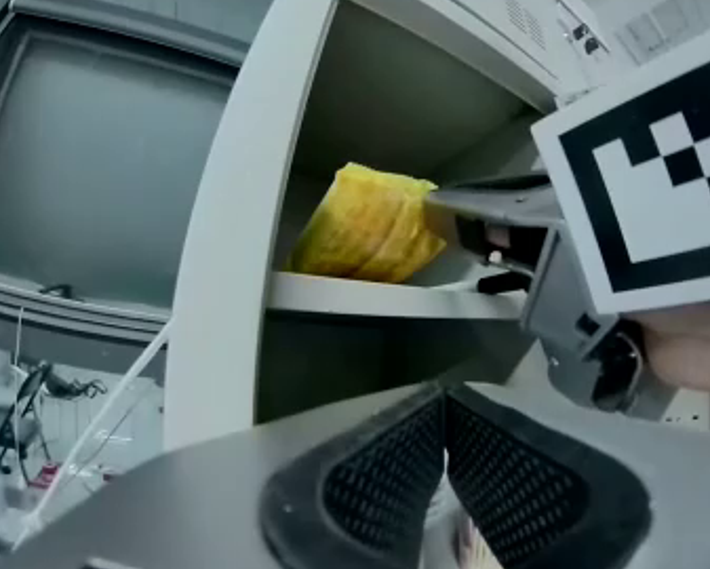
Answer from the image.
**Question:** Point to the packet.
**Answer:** (371, 224)

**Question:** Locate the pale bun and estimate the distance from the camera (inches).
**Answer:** No pale bun visible.

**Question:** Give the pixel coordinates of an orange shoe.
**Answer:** No orange shoe in view.

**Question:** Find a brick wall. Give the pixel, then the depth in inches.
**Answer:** Brick wall not found.

